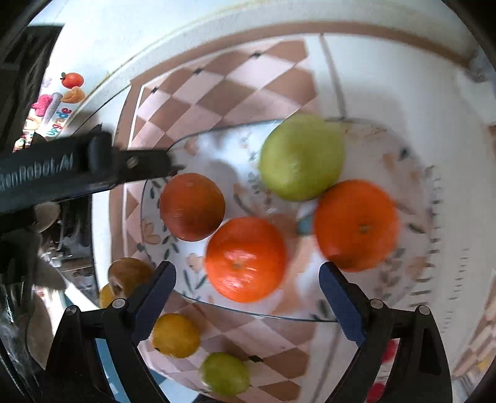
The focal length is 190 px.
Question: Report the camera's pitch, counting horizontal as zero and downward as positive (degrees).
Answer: Approximately 70 degrees.

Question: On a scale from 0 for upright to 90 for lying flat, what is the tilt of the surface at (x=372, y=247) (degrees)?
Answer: Approximately 80 degrees.

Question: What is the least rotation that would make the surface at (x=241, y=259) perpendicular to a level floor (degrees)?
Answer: Approximately 81 degrees.

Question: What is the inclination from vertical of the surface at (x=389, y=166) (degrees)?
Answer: Approximately 55 degrees.

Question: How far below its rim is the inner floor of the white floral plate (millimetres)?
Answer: Approximately 21 millimetres.

